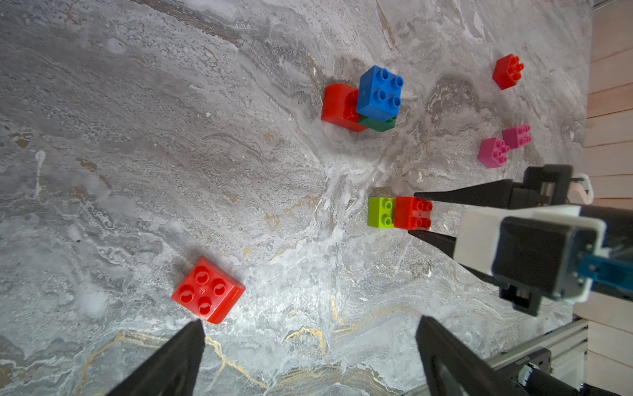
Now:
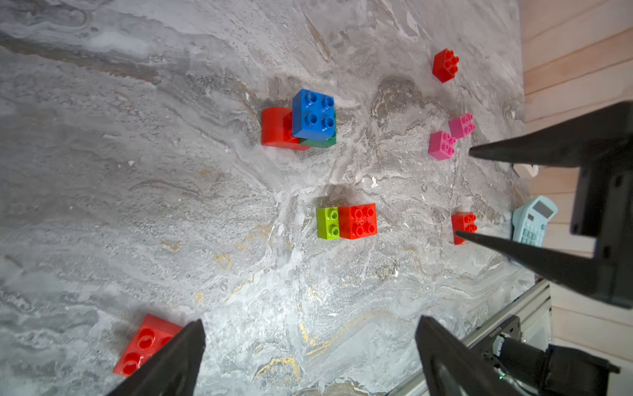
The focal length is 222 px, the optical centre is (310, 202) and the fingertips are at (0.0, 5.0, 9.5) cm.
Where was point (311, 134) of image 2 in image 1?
[376, 110]
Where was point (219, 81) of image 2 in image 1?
[291, 52]
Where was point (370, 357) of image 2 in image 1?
[392, 351]
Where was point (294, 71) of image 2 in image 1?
[360, 54]
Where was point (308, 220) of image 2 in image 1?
[352, 201]
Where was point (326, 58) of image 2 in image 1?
[391, 46]
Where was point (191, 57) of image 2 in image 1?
[270, 27]
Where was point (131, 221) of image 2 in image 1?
[201, 167]
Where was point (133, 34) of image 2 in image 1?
out of view
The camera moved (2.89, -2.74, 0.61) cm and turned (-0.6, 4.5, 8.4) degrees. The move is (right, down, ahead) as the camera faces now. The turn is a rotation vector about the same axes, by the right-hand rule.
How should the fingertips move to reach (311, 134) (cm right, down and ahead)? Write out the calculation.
In image 1: (376, 110)
Lens distortion: small
Corrected for the turn = (376, 110) rotated by (0.6, -4.5, -8.4) degrees = (344, 102)
Shift in x = 344 - 311 = 33 px
Pixels from centre = 344 - 310 = 34 px
Depth = (focal length · move right - pixels from centre · move ahead) / shift = (222 · 2.89 - 34 · 0.61) / 33 = (641.58 - 20.74) / 33 = 620.84 / 33 = 18.8 cm
Right of the camera ≈ 0.1 cm
Down from the camera ≈ -5.4 cm
From the fingertips = (right, down, depth) - fingertips = (0.1, -5.4, 18.8) - (0.0, 5.0, 9.5) = (0.1, -10.4, 9.3) cm
If I closed now, would that point be between the fingertips? no
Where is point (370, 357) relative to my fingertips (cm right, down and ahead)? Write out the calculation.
In image 1: (392, 351)
Lens distortion: small
Corrected for the turn = (392, 351) rotated by (0.6, -4.5, -8.4) degrees = (392, 332)
Shift in y = 332 - 357 = -25 px
Pixels from centre = 332 - 202 = 130 px
Depth = (focal length · move down - pixels from centre · move ahead) / shift = (222 · (-2.74) - 130 · 0.61) / (-25) = (-608.28 - 79.3) / (-25) = -687.58 / (-25) = 27.5 cm
Right of the camera ≈ 7.4 cm
Down from the camera ≈ 18.0 cm
From the fingertips = (right, down, depth) - fingertips = (7.4, 18.0, 27.5) - (0.0, 5.0, 9.5) = (7.4, 13.0, 18.0) cm
If I closed now, would that point be between the fingertips? no
